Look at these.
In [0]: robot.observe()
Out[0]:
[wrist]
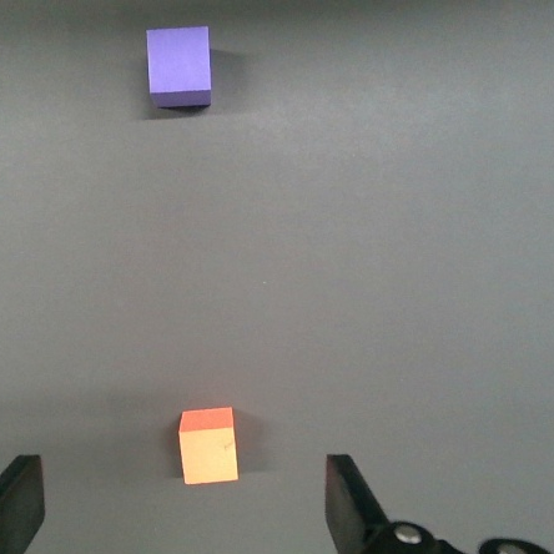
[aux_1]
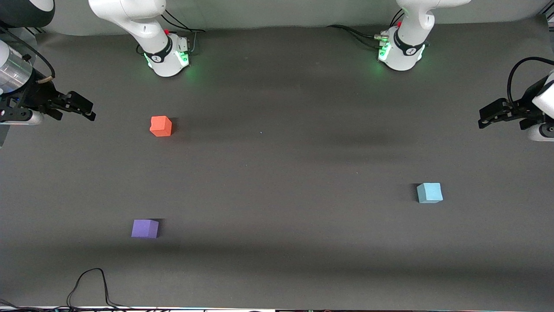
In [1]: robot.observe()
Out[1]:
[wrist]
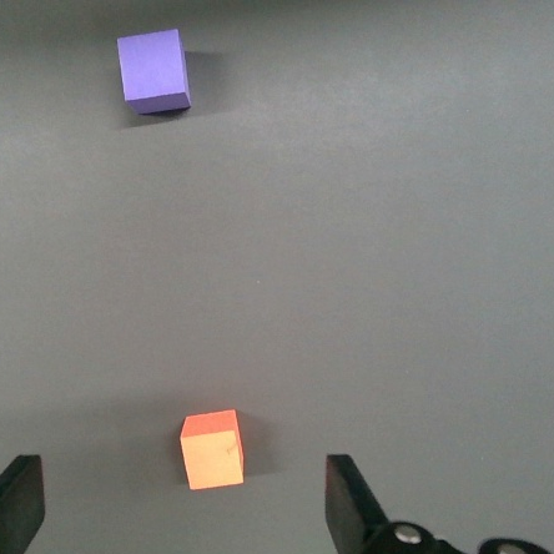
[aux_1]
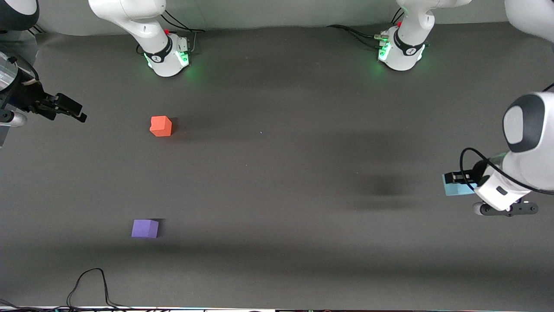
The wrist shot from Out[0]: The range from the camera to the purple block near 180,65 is 47 cm.
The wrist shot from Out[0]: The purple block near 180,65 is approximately 6 cm in width.
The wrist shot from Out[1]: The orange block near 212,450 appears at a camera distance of 53 cm.
